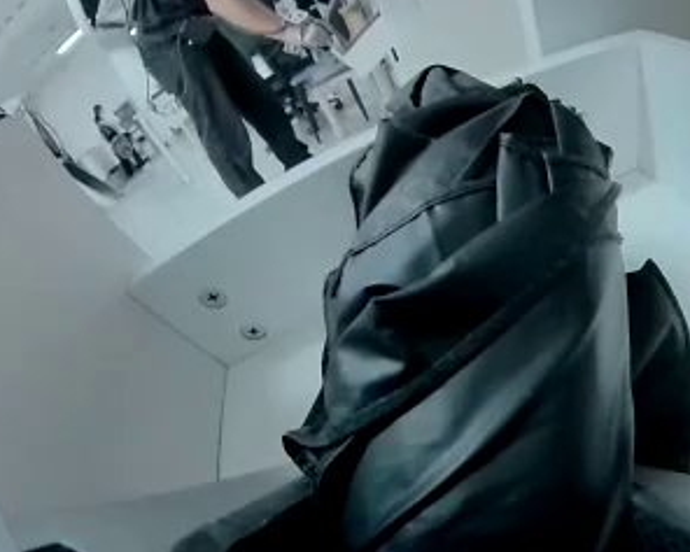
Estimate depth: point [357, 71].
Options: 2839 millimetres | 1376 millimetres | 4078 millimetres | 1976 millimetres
1376 millimetres
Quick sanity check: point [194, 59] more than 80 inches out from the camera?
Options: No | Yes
No
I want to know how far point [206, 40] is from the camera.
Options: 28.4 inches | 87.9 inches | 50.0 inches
50.0 inches
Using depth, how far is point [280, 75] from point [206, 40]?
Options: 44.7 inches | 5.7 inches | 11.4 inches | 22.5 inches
44.7 inches
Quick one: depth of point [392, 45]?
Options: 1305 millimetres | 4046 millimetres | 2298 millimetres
1305 millimetres
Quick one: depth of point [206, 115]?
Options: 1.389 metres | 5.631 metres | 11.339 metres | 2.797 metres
1.389 metres
